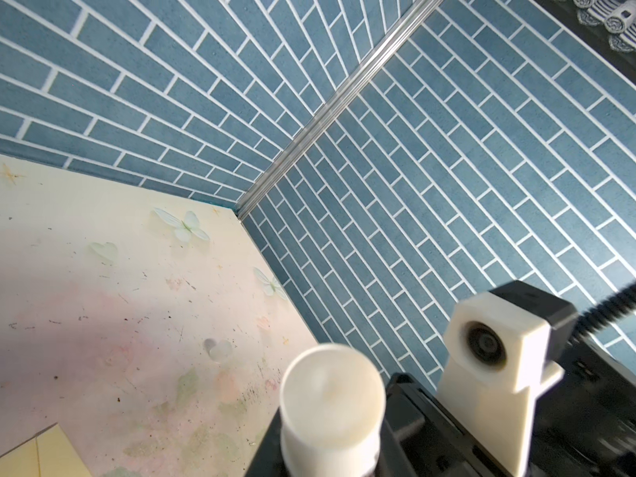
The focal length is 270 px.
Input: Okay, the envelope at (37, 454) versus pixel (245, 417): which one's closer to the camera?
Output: The envelope at (37, 454).
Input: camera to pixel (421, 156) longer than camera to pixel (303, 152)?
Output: No.
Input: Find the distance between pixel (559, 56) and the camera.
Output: Approximately 57.1cm.
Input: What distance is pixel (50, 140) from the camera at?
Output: Approximately 42.2cm.
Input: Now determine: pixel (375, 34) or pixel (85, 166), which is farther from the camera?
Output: Pixel (375, 34).
